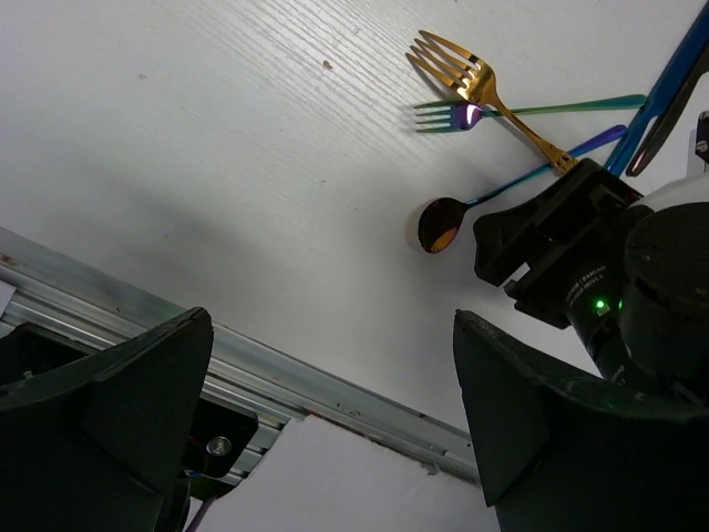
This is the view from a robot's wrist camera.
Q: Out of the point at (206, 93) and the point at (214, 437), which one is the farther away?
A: That's the point at (214, 437).
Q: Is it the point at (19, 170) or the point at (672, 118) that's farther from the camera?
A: The point at (672, 118) is further away.
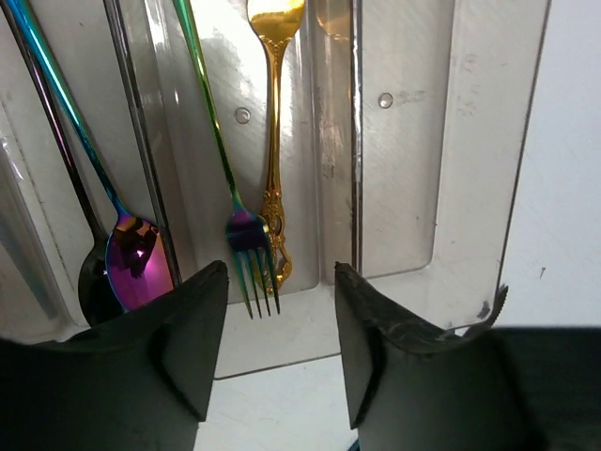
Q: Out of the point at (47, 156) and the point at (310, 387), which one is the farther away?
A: That's the point at (310, 387).
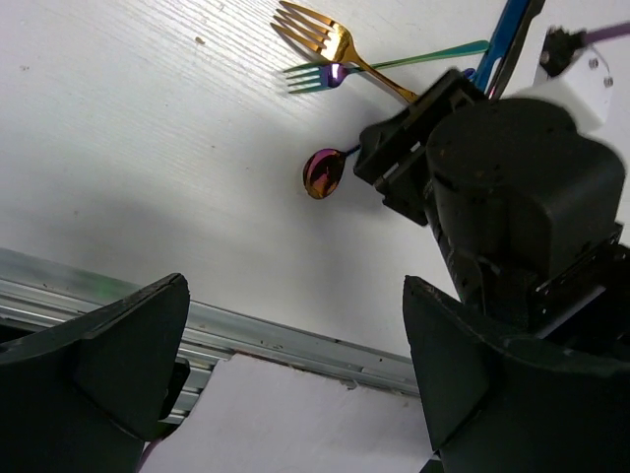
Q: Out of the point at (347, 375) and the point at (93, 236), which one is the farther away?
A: That's the point at (347, 375).
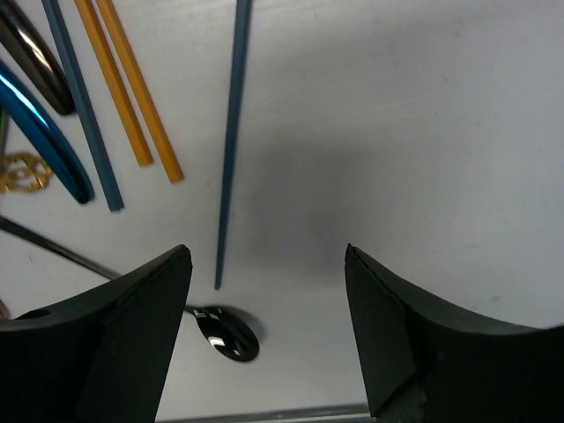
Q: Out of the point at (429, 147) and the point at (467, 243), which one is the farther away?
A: That's the point at (467, 243).
